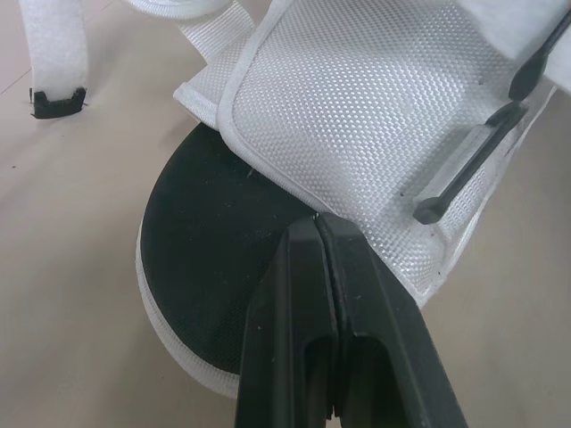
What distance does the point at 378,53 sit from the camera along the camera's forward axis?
0.102 metres

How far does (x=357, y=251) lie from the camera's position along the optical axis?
2.80 inches

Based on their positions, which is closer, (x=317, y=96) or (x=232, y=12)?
(x=317, y=96)

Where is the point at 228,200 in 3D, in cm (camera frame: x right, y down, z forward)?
(-1.8, -0.4, 10.6)

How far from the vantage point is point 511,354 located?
0.104 metres

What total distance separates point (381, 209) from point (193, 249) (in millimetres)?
54

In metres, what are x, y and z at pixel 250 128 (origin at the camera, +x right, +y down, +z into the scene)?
(-0.012, -0.027, 0.109)

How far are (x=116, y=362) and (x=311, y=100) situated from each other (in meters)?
0.107

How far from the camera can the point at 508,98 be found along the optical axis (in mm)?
91

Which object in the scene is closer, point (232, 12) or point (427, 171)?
point (427, 171)

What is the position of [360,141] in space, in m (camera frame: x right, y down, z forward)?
(0.020, -0.020, 0.097)

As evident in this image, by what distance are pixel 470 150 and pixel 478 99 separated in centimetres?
1.7

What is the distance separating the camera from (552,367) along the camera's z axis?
10.1 centimetres

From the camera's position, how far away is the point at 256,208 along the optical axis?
0.340 feet

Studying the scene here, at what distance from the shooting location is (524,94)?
8.7 cm

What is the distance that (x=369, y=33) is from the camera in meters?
0.105

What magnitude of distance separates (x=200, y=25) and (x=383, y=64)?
2.93 inches

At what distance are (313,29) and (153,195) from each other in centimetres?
7.4

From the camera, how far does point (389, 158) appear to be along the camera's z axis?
95 mm

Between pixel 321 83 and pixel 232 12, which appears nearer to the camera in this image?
pixel 321 83
